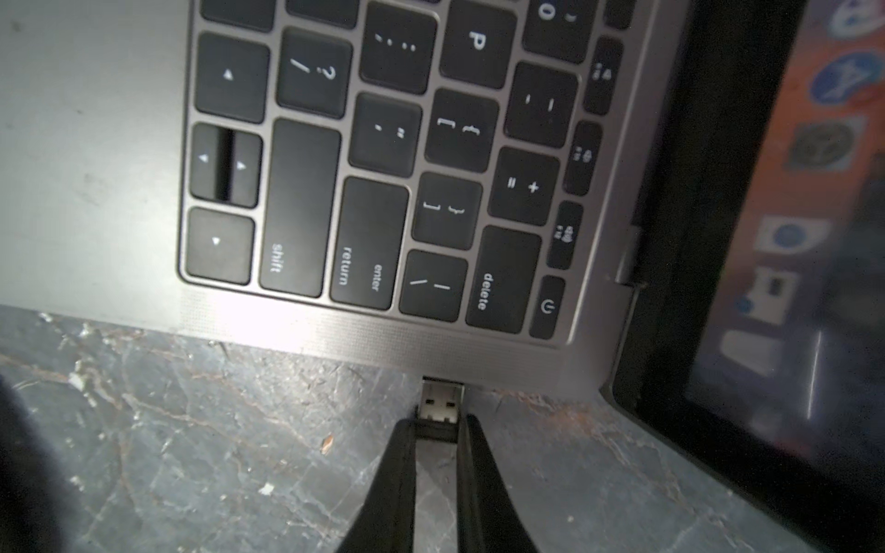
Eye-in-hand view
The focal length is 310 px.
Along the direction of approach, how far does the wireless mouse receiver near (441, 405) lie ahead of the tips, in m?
about 0.006 meters

